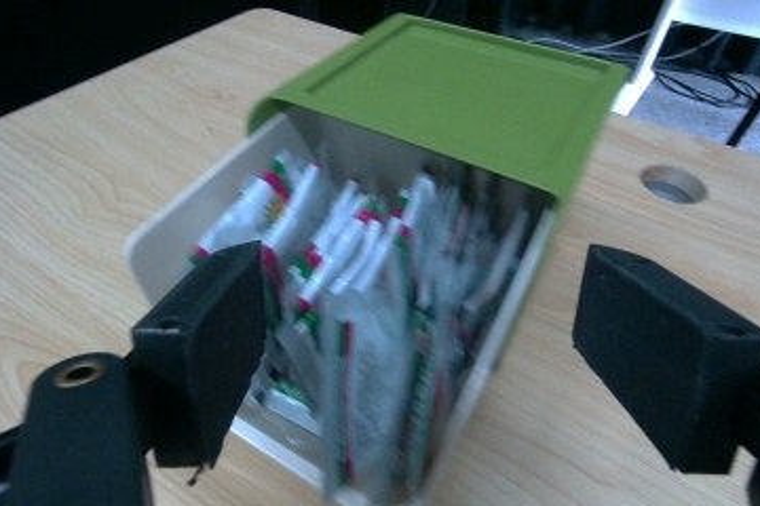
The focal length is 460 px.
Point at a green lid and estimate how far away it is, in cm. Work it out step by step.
Position in the image: (499, 100)
Edge pixels: (313, 69), (596, 131)
Size in the image = √((596 − 313)² + (131 − 69)²) = 290 px
Physical size ≈ 13.7 cm
Depth = focal length × physical size ÷ size in the image = 460 × 13.7 ÷ 290 = 21.7 cm
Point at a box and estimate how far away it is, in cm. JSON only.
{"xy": [440, 91], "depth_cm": 22.3}
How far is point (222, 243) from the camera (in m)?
0.176
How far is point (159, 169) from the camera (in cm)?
38.2
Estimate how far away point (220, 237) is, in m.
0.177
